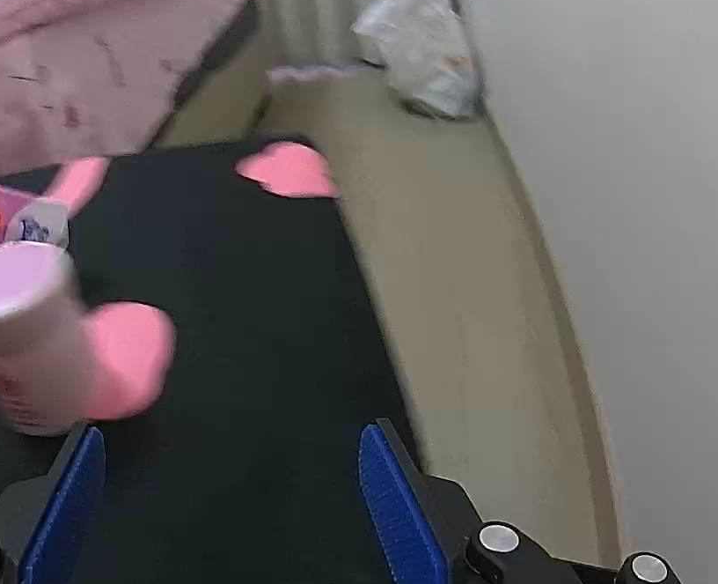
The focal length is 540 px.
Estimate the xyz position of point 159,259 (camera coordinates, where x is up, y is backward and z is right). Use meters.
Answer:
(0.018, -0.289, -0.110)

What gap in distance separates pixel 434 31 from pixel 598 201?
101.6 centimetres

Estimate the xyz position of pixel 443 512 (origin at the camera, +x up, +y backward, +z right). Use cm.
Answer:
(-3.8, -8.9, 1.6)

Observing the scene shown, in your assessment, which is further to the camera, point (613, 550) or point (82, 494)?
point (613, 550)

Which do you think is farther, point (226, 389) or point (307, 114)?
point (307, 114)

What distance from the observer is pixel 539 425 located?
78.4 cm

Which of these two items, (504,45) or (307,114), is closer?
(504,45)

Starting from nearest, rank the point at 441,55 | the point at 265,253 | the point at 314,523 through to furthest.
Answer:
1. the point at 314,523
2. the point at 265,253
3. the point at 441,55

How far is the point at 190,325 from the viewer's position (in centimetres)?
24.8

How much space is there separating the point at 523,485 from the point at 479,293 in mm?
408

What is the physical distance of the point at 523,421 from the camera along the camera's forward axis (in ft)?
2.602

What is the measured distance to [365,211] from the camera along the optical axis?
125.5 cm

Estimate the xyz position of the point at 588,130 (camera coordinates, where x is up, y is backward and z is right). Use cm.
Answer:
(24.9, -79.4, 37.8)

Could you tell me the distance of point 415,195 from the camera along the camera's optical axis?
130.1 centimetres

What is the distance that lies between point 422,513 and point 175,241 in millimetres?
253

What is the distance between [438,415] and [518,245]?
18.87 inches

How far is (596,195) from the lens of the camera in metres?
0.788

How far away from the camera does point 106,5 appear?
0.650m

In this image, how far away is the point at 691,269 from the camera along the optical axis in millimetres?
502

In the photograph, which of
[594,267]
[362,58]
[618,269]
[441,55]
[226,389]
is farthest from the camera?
[362,58]

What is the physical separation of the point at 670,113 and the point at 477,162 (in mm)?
914

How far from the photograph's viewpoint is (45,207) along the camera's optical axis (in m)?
0.256

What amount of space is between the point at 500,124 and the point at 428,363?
0.834 m
